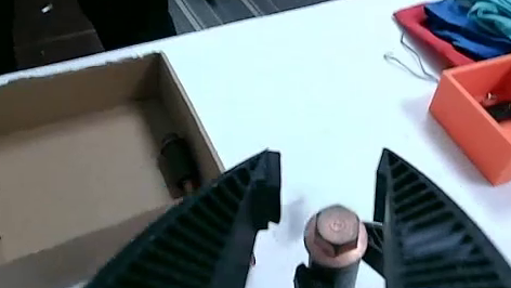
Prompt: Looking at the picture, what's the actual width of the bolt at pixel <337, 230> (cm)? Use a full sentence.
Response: To grasp the bolt at pixel <337, 230>, the gripper must open about 1.5 cm.

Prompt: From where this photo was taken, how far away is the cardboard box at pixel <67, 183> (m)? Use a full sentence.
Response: From the viewpoint of this photo, the cardboard box at pixel <67, 183> is 0.375 m away.

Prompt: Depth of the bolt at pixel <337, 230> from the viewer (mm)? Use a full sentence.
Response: Seen from the camera, the bolt at pixel <337, 230> lies at a depth of 162 mm.

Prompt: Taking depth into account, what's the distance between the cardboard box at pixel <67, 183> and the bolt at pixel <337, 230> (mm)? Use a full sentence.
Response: Measured in 3D, the distance from the cardboard box at pixel <67, 183> to the bolt at pixel <337, 230> is 288 mm.

